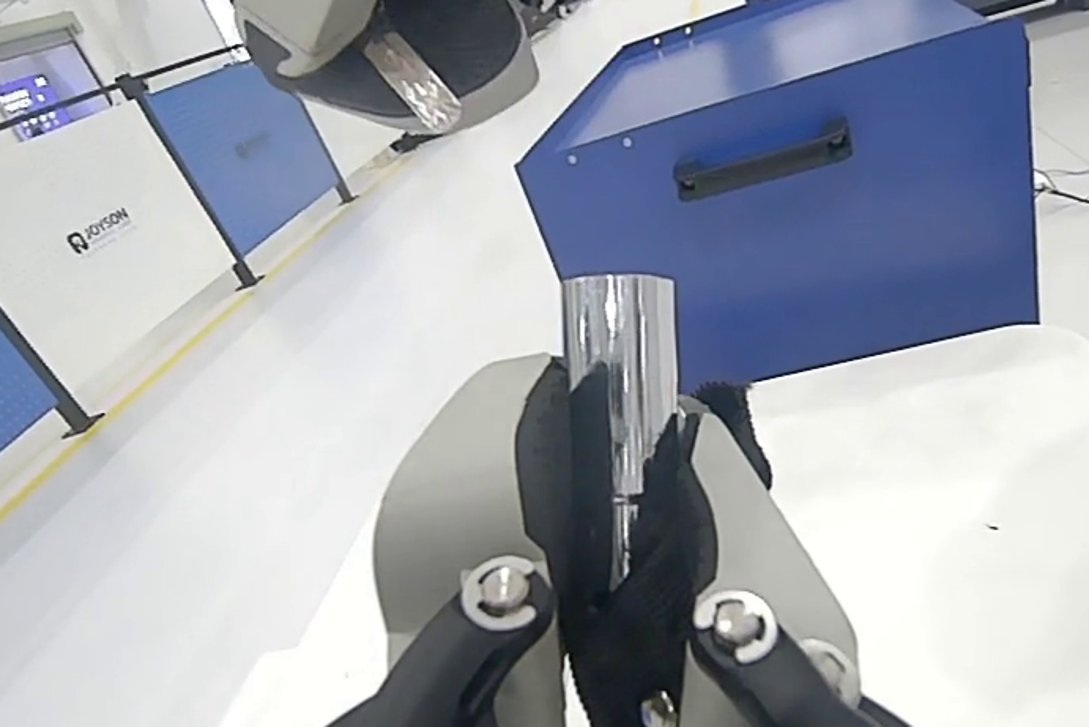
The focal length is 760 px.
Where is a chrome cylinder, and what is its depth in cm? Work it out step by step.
Pixel: (615, 357)
Opposite edges: (616, 273), (629, 523)
Apparent span = sqrt((629 - 616)**2 + (523 - 273)**2) = 250 px
Real span ~ 4.1 cm
Depth = focal length * real span / apparent span = 760 * 4.1 / 250 = 12.5 cm
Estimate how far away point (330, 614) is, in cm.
56.9
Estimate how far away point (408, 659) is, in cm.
8.3
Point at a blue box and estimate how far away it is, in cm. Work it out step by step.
Pixel: (796, 204)
Opposite edges: (540, 231), (1032, 126)
Apparent span = sqrt((1032 - 540)**2 + (231 - 126)**2) = 503 px
Real span ~ 40.4 cm
Depth = focal length * real span / apparent span = 760 * 40.4 / 503 = 61.0 cm
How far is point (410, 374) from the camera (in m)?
2.498
